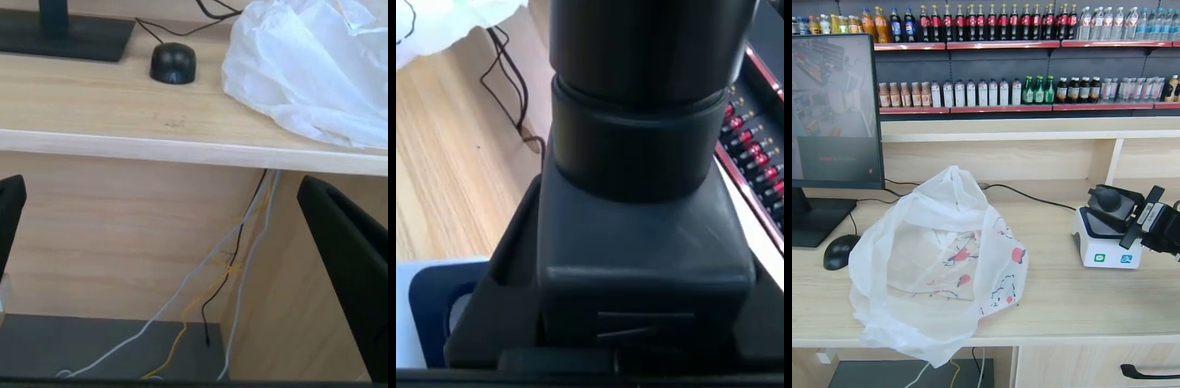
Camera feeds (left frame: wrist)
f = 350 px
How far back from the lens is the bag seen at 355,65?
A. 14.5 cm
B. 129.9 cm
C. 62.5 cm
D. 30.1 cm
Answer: D
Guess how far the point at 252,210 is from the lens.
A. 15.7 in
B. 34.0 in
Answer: B
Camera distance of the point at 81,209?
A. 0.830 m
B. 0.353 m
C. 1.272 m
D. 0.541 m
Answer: A
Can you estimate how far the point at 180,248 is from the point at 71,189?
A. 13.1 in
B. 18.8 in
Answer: A
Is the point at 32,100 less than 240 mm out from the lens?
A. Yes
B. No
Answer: B
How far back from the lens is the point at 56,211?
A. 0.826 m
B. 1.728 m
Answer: A
